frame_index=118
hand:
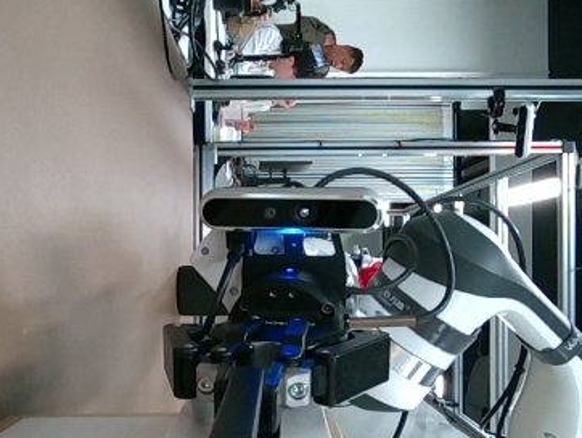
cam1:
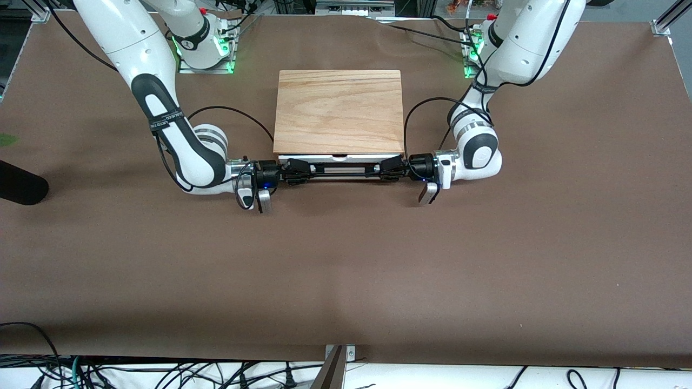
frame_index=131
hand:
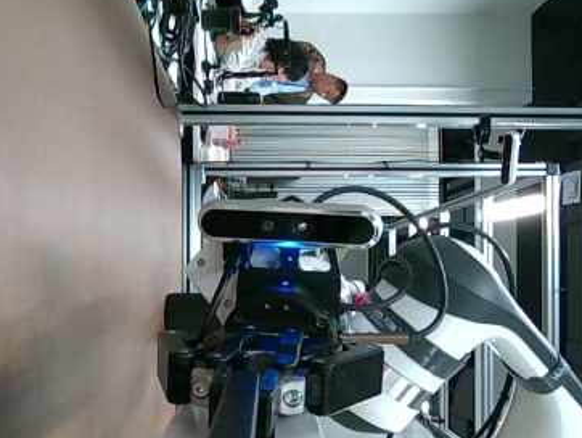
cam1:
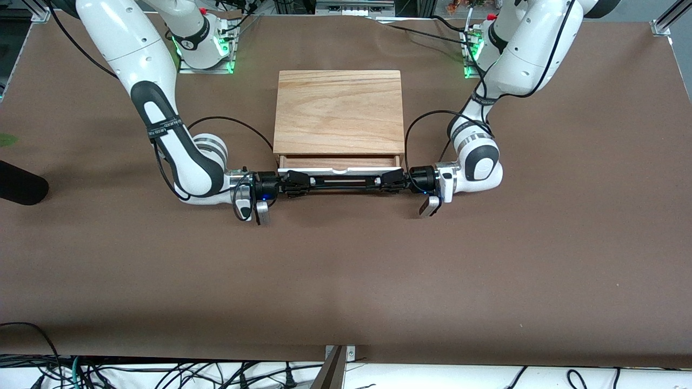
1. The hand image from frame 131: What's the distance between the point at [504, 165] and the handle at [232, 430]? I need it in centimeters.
roughly 133.8 cm
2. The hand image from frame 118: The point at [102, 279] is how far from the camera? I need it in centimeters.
roughly 63.9 cm
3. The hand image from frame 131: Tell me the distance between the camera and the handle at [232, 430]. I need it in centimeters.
roughly 16.4 cm
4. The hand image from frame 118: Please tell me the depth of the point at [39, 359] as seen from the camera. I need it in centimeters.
roughly 45.9 cm
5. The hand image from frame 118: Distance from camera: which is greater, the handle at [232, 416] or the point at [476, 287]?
the point at [476, 287]
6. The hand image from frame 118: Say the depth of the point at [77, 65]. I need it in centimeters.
roughly 57.4 cm
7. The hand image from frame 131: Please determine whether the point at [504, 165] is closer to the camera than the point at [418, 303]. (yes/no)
no
